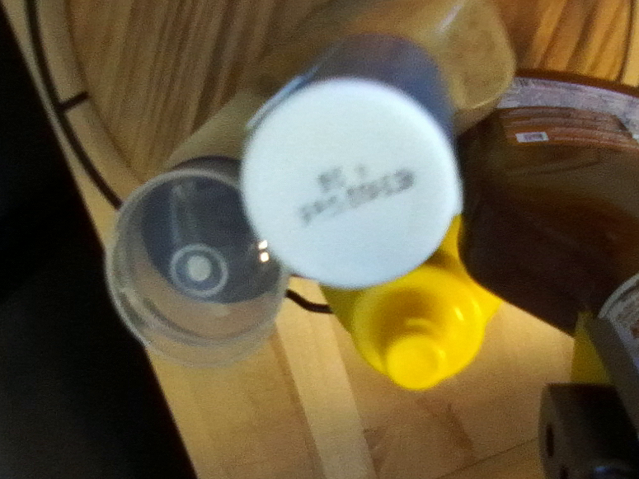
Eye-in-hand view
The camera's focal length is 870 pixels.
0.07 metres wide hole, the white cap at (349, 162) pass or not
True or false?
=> true
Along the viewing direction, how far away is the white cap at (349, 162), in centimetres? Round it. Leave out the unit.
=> 16
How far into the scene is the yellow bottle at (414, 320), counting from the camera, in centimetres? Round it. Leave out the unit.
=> 24
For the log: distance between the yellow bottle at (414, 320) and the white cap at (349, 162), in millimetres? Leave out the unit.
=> 88
